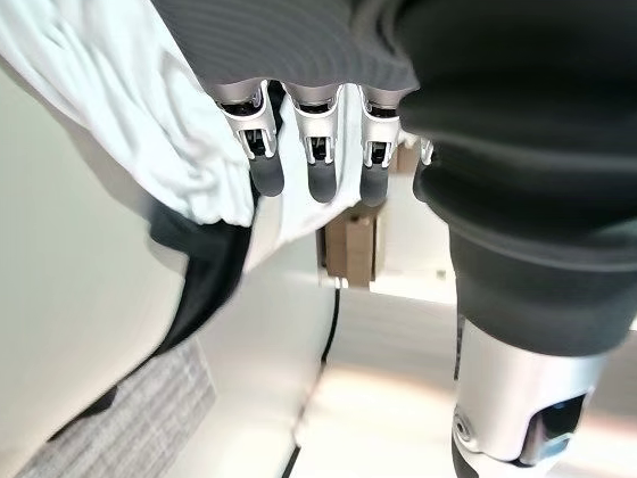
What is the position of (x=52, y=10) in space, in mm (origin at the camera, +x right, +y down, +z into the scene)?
(-177, -152, 261)

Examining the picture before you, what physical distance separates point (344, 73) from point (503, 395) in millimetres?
95

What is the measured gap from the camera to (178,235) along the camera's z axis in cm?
36.6

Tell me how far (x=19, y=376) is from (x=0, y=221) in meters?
0.123

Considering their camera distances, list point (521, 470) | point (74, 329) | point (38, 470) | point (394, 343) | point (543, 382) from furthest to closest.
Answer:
point (394, 343) > point (38, 470) > point (74, 329) > point (521, 470) > point (543, 382)

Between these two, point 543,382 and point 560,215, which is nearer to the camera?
point 560,215

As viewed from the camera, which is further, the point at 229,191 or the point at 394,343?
the point at 394,343

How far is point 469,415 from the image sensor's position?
0.118 meters

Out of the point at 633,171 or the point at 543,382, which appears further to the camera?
the point at 543,382

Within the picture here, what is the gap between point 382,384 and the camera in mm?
2205

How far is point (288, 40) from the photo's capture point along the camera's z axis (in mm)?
70

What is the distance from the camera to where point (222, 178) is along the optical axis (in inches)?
14.56

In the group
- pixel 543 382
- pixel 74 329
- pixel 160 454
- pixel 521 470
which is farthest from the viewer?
pixel 160 454

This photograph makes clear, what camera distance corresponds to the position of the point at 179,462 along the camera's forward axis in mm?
1080

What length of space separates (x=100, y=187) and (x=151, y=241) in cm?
6.9

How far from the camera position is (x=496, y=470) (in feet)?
0.407

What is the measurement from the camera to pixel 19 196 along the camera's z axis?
26.1 centimetres

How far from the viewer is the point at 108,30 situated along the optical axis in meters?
0.272

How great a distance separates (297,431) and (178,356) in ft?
4.117

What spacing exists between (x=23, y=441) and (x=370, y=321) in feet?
7.348

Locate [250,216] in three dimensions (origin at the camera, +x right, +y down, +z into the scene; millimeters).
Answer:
(-75, -24, 404)

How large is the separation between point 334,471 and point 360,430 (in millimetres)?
270

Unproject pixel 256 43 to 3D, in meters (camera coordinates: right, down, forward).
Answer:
(-0.012, -0.037, 0.072)
